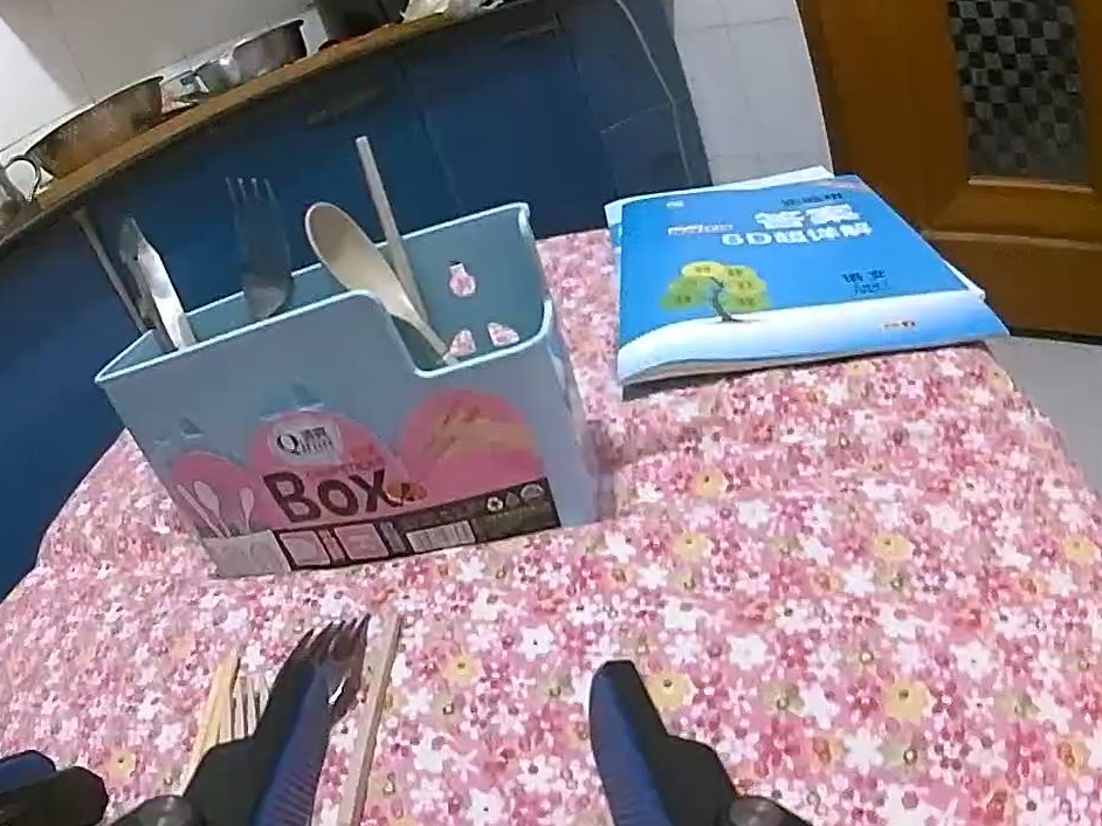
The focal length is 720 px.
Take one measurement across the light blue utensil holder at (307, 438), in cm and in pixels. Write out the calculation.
Real size ≈ 12.9 cm
Edge pixels: (304, 269), (387, 558)
Size in pixels = √((387 - 304)² + (558 - 269)²) = 301 px
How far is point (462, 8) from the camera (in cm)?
84.7
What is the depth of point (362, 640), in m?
0.259
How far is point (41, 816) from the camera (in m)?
0.167
